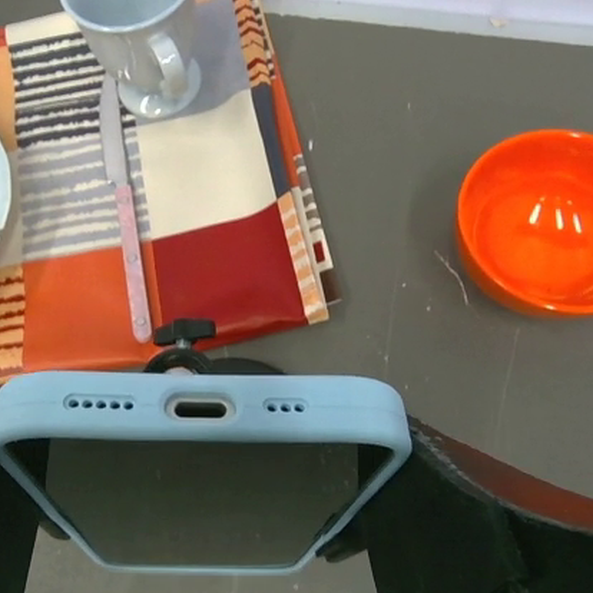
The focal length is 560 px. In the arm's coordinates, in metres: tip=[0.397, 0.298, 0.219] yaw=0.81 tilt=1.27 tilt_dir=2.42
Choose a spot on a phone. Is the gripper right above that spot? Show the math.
Phone: pixel (181, 473)
Going straight down, the gripper lands at: (251, 482)
Error right in the picture ≈ 0.001 m
Error up in the picture ≈ -0.024 m
Picture right, in the arm's axes = (cos(yaw), sin(yaw)) = (cos(0.81), sin(0.81)) = (0.689, 0.724)
Picture up, in the arm's axes = (-sin(yaw), cos(yaw)) = (-0.724, 0.689)
Move = error right × picture right + error up × picture up = 0.001 × (0.689, 0.724) + (-0.024) × (-0.724, 0.689) = (0.018, -0.016) m
Target = tip + move = (0.397, 0.298) + (0.018, -0.016) = (0.415, 0.282) m
Length of the move = √(0.018² + (-0.016)²) = 0.024 m
Lined up (within 0.02 m)? 0.024 ≥ 0.02, so no
